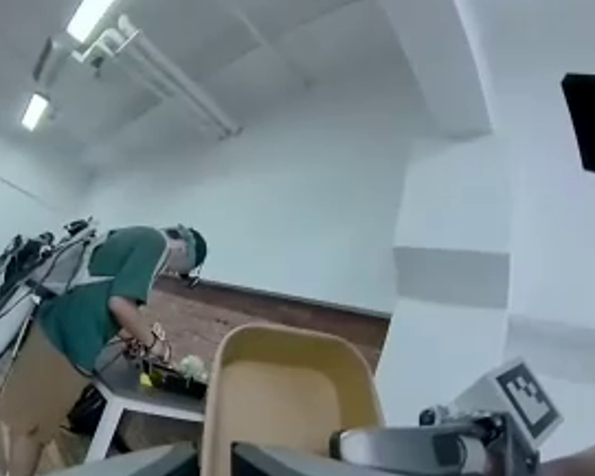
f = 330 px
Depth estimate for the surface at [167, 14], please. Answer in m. 2.397 metres
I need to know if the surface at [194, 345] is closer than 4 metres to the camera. yes
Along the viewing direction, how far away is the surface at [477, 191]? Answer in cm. 120.9 centimetres
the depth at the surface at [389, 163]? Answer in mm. 1786 millimetres
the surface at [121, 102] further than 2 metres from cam yes
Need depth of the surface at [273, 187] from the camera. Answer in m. 2.204 metres
